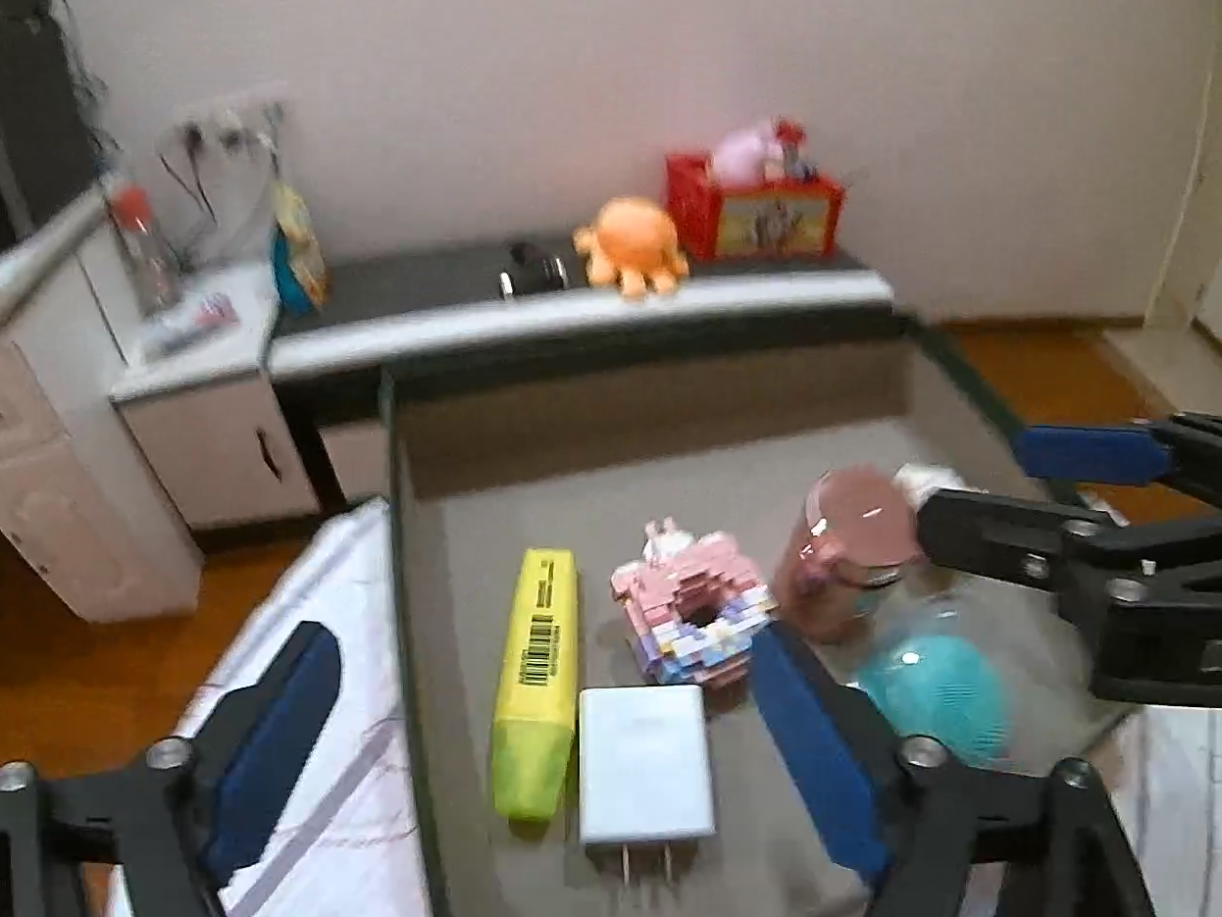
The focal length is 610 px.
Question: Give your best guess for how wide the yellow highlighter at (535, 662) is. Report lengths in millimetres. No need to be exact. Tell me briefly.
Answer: 26 millimetres, roughly.

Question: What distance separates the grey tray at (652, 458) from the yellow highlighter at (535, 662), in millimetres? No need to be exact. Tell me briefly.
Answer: Estimated: 122 millimetres.

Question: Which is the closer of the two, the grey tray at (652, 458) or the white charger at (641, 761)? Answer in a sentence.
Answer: It looks like the white charger is nearer.

